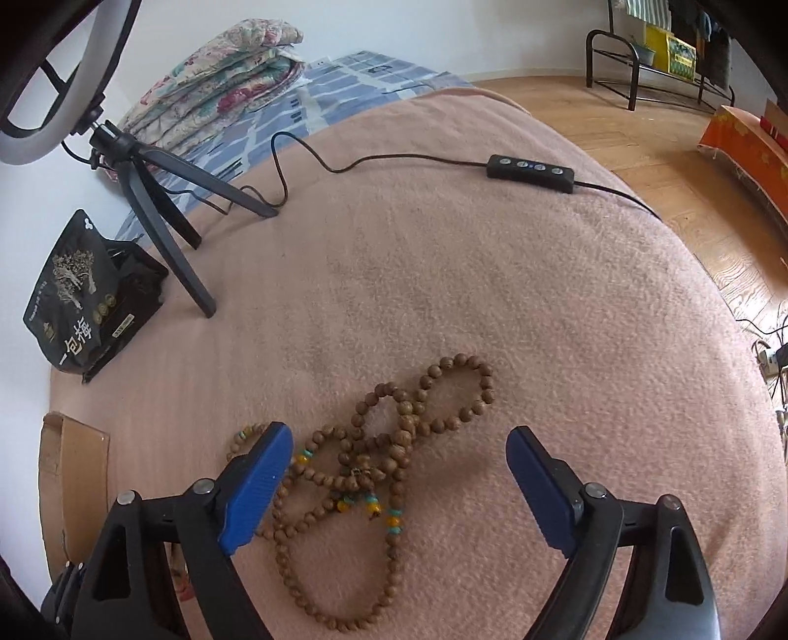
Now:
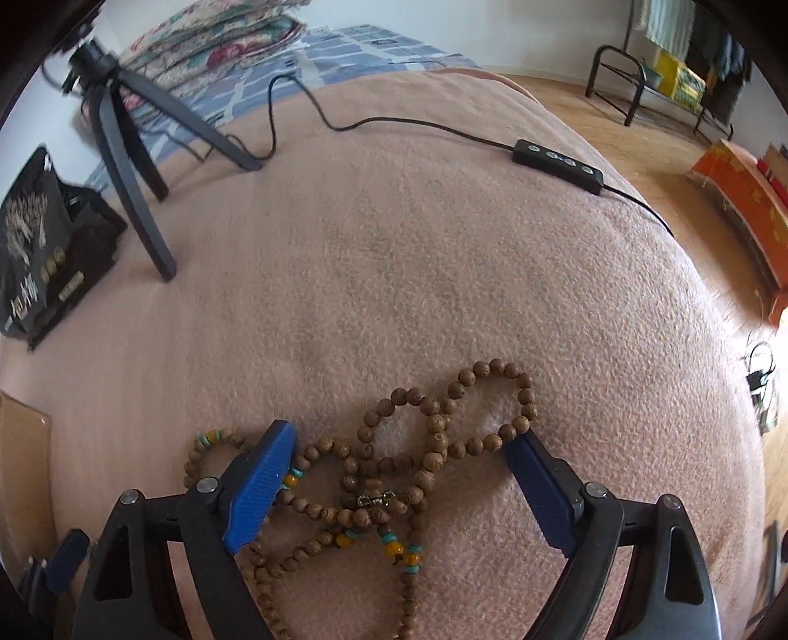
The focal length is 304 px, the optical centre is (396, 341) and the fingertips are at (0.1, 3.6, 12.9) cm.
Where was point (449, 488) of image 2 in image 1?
[423, 461]
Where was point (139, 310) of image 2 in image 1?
[186, 341]
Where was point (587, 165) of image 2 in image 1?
[558, 166]
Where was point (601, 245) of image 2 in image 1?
[566, 241]
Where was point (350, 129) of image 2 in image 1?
[347, 170]
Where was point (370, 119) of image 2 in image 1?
[363, 159]
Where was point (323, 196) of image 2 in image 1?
[327, 235]
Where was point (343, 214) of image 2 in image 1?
[342, 250]
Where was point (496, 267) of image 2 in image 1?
[463, 278]
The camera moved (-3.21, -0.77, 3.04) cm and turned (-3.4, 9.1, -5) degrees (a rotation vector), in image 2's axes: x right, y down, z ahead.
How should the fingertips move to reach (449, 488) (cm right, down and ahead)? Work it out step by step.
In image 1: (423, 461)
Lens distortion: small
Corrected for the turn = (423, 461) rotated by (3.4, -9.1, 5) degrees = (365, 440)
Shift in x = 365 − 449 = -84 px
Pixels from centre = 365 − 396 = -31 px
Depth = (focal length × move right − pixels from centre × move ahead) / shift = (304 × (-3.21) − (-31) × 3.04) / (-84) = (-975.84 − (-94.24)) / (-84) = -881.6 / (-84) = 10.5 cm
Right of the camera ≈ 2.0 cm
Down from the camera ≈ 5.6 cm
Offset = (right, down, depth) − fingertips = (2.0, 5.6, 10.5) − (0.1, 3.6, 12.9) = (1.9, 2.0, -2.4) cm
Between the fingers? maybe
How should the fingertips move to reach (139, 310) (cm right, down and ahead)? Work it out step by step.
In image 1: (186, 341)
Lens distortion: too large to triangulate
Depth by eye ≈ 15.1 cm
Right of the camera ≈ -17.7 cm
Down from the camera ≈ -2.1 cm
Offset = (right, down, depth) − fingertips = (-17.7, -2.1, 15.1) − (0.1, 3.6, 12.9) = (-17.8, -5.7, 2.2) cm
Between the fingers? no
